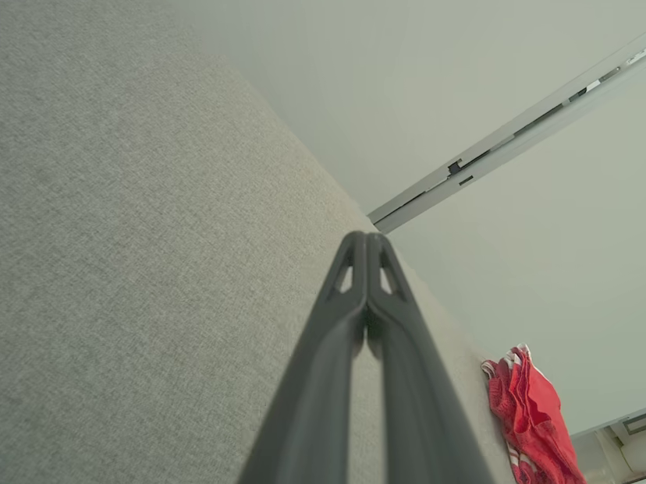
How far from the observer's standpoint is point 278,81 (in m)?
0.803

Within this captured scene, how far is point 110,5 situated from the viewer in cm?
32.2

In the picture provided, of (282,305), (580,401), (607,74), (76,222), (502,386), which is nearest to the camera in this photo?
(76,222)

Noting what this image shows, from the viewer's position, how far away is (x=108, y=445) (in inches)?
6.77

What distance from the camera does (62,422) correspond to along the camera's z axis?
0.537 ft

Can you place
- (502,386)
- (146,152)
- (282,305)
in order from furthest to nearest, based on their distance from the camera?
(502,386) → (282,305) → (146,152)

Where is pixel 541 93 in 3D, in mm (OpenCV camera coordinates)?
(454, -309, 740)

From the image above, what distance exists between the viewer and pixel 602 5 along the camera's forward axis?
2.091 feet

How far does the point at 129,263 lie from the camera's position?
213 mm

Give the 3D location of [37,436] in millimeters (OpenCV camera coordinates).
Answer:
(-112, 77, 157)

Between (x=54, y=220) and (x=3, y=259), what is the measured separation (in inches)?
1.16

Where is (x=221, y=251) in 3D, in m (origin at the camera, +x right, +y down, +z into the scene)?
(-0.068, 0.006, 0.267)

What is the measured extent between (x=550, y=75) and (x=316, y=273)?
0.705 m

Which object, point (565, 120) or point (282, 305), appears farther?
point (565, 120)

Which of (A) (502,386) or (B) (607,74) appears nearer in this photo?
(A) (502,386)

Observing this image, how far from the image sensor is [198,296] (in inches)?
9.30

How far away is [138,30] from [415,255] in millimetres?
792

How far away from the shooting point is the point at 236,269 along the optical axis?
0.269m

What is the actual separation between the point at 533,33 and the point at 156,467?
34.00 inches

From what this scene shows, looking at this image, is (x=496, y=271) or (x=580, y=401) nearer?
(x=496, y=271)

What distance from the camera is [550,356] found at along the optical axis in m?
1.099

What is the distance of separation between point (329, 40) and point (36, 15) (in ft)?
1.947

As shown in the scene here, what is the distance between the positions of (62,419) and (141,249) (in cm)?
9.0
